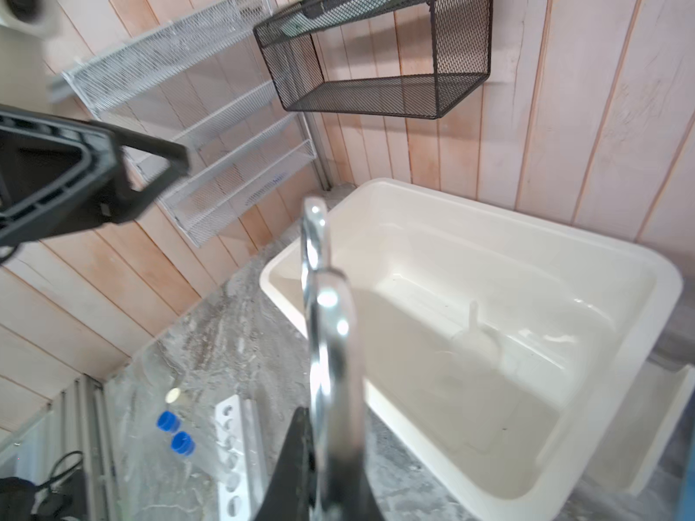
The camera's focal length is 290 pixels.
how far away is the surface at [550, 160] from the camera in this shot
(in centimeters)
around 44.1 cm
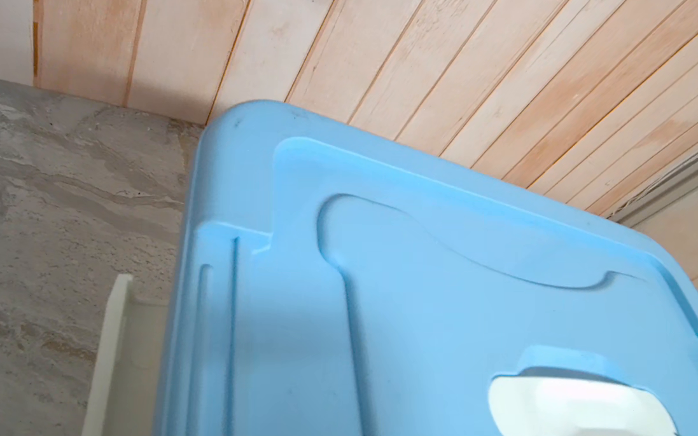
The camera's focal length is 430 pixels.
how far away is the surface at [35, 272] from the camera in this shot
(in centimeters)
around 26.3 cm
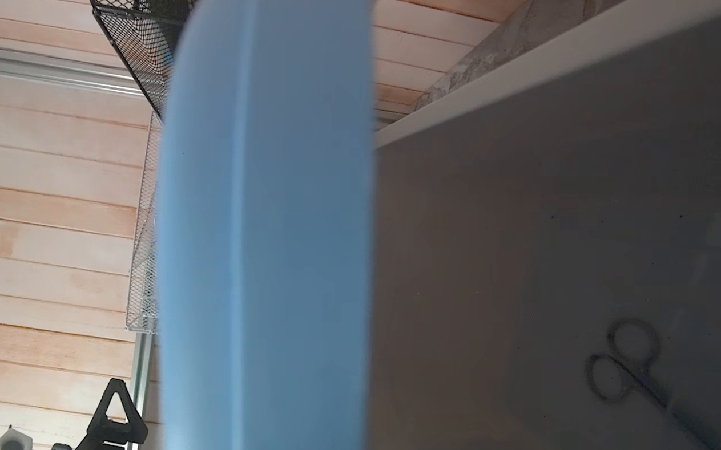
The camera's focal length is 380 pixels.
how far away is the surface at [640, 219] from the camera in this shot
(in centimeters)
around 30.7 cm
